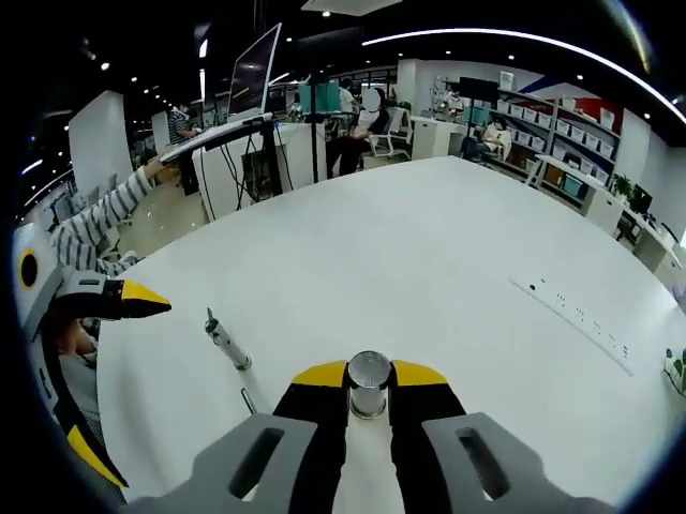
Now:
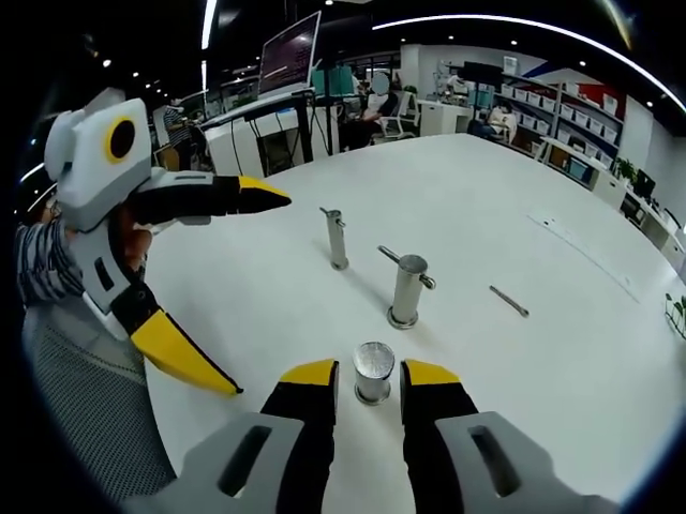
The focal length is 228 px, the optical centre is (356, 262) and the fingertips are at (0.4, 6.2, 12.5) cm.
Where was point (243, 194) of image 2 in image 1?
[127, 303]
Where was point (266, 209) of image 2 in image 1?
[152, 313]
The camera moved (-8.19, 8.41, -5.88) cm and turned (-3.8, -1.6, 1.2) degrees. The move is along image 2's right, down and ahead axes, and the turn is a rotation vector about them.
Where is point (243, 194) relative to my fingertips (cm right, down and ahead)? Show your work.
Same point in image 1: (127, 303)
Lens distortion: too large to triangulate
Depth by eye: about 16.0 cm
Right of the camera: about -8.9 cm
Down from the camera: about -5.4 cm
From the fingertips = (right, down, depth) - fingertips = (-8.9, -5.4, 16.0) - (0.4, 6.2, 12.5) = (-9.3, -11.6, 3.5) cm
Between the fingers? no
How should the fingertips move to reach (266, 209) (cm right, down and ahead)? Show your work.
Same point in image 1: (152, 313)
Lens distortion: too large to triangulate
Depth by eye: about 18.1 cm
Right of the camera: about -7.7 cm
Down from the camera: about -4.5 cm
From the fingertips = (right, down, depth) - fingertips = (-7.7, -4.5, 18.1) - (0.4, 6.2, 12.5) = (-8.1, -10.7, 5.6) cm
Between the fingers? no
